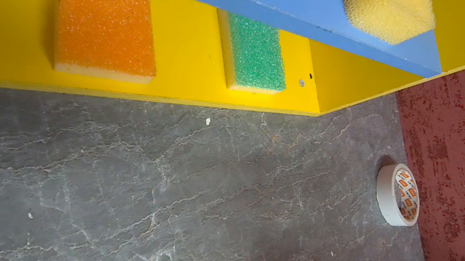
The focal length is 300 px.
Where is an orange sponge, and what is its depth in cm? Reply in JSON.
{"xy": [104, 26], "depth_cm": 21.5}
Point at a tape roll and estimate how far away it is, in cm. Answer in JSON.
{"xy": [407, 200], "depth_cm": 50.3}
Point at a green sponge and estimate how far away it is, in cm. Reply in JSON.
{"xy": [254, 66], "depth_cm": 30.2}
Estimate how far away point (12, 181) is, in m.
0.197
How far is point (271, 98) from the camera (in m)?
0.340
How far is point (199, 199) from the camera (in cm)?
27.8
